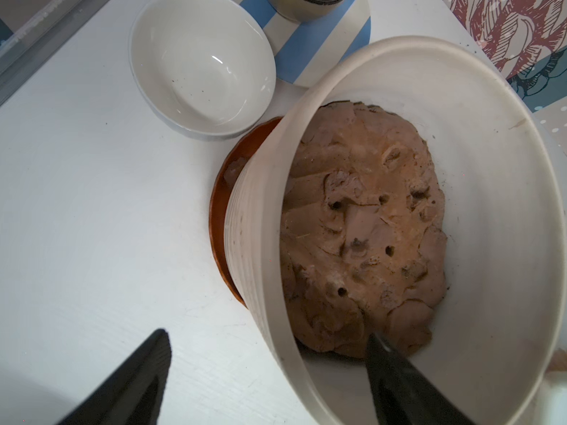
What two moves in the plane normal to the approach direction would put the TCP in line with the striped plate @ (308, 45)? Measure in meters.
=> right 0.049m; up 0.116m
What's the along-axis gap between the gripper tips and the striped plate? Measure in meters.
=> about 0.289m
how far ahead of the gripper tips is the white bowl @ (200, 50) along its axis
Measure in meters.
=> about 0.211m
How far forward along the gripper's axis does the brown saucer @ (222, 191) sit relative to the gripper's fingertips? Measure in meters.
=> about 0.163m
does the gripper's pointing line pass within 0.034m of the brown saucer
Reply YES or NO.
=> NO
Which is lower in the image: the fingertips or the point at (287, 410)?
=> the point at (287, 410)
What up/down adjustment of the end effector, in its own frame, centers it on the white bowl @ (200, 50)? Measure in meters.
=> up 0.106m
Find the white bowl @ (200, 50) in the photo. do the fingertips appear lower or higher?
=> lower
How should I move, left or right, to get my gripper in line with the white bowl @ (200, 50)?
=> left
